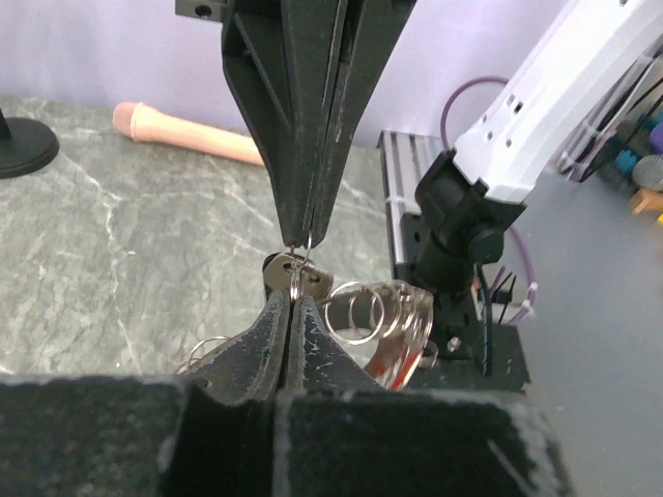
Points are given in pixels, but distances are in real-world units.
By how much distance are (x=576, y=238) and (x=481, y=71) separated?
0.857 feet

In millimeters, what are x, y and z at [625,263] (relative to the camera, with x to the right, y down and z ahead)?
(375, 19, 582)

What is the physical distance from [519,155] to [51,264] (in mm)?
440

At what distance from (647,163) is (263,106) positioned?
692 mm

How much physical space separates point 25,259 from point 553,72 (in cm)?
49.3

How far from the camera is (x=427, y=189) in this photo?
414 millimetres

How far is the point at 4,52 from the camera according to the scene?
24.08 inches

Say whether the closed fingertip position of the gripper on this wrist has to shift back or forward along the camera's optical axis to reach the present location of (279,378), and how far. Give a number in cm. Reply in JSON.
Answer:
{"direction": "back", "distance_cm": 6.9}

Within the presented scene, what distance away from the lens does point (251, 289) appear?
45.5 centimetres

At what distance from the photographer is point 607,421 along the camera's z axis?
16.50 inches

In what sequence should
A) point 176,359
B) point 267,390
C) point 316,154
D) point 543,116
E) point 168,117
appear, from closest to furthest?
point 267,390 → point 316,154 → point 543,116 → point 176,359 → point 168,117

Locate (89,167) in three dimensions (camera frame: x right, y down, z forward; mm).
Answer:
(-298, -100, 537)

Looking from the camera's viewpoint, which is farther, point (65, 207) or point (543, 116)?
point (65, 207)

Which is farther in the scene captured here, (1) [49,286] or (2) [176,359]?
(1) [49,286]

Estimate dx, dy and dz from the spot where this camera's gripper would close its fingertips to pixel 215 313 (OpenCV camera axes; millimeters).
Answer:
(-100, 44, 279)

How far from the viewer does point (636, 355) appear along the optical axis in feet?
1.576

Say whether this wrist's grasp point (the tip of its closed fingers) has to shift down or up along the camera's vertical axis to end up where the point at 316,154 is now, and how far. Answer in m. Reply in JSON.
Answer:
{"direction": "up", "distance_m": 0.047}

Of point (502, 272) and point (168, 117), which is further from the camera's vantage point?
point (168, 117)

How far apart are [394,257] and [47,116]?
502 millimetres

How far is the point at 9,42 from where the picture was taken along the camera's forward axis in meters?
0.602

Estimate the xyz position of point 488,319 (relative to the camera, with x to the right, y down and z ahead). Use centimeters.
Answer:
(15.7, 7.2, 45.5)

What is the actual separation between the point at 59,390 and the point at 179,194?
529mm

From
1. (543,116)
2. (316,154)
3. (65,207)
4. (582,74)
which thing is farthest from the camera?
(65,207)

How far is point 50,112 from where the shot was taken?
598 millimetres

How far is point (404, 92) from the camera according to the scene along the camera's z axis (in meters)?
0.656

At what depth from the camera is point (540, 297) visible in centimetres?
51.3

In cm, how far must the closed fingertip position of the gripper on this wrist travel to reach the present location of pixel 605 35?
28.8
